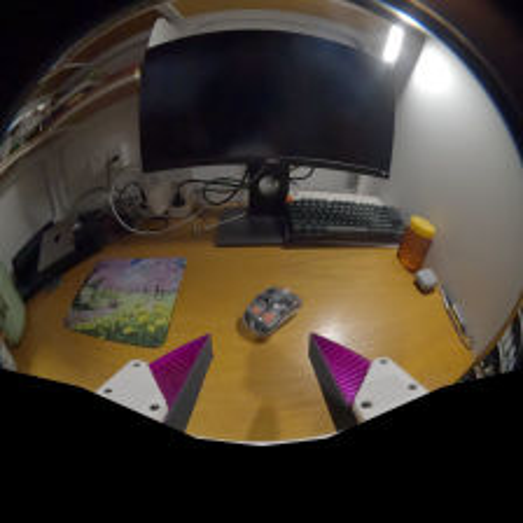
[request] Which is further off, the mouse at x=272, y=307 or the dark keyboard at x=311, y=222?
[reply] My answer is the dark keyboard.
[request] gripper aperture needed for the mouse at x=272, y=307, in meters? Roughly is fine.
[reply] 0.06 meters, roughly.
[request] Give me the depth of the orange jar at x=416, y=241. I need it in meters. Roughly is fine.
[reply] Maybe 0.37 meters.
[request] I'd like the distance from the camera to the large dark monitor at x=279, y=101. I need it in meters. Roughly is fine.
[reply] Its depth is about 0.29 meters.
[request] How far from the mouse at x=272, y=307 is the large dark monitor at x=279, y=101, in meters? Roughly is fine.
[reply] ~0.37 meters
